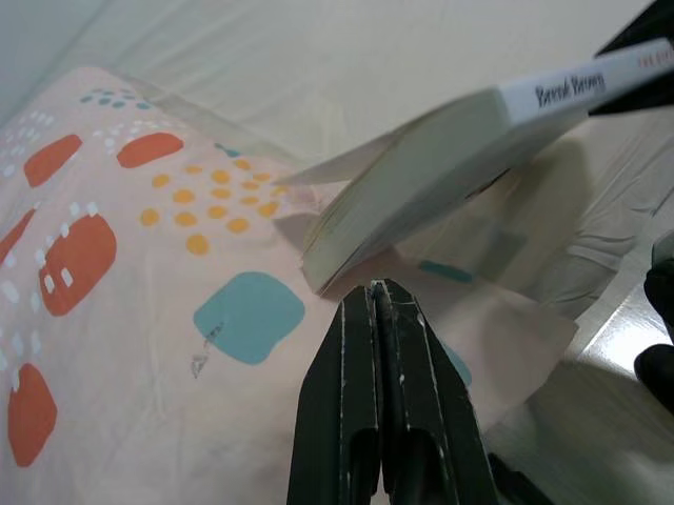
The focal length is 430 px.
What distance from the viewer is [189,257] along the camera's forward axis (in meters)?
0.253

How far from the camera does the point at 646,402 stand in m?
0.620

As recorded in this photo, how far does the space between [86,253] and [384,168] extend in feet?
0.715

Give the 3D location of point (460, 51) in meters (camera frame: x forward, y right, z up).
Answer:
(0.373, 0.103, 0.172)

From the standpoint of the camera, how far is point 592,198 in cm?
33.5

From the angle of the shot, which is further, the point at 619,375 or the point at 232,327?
the point at 619,375

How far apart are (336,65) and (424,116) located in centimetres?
32.5

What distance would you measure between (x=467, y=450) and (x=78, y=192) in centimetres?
34.5

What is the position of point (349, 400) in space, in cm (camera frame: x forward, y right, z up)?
(7.0, 0.1, -2.4)

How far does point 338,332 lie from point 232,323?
15.6 centimetres

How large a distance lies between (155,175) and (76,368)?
13.7 cm

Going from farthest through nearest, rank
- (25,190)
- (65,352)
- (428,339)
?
(25,190), (65,352), (428,339)

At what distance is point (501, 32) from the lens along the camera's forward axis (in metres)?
0.361

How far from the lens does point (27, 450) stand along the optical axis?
0.789 feet

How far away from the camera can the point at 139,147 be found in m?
0.347

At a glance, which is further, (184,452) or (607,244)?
(607,244)

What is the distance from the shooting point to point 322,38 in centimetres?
45.9

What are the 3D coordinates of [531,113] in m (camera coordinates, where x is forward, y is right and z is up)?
(0.126, 0.055, 0.040)

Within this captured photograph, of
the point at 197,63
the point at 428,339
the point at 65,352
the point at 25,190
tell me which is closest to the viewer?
the point at 428,339

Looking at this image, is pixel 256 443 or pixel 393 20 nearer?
pixel 256 443

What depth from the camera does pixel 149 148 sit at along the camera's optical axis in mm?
343

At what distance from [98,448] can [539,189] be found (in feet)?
1.033

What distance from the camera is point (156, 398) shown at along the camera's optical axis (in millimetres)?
225
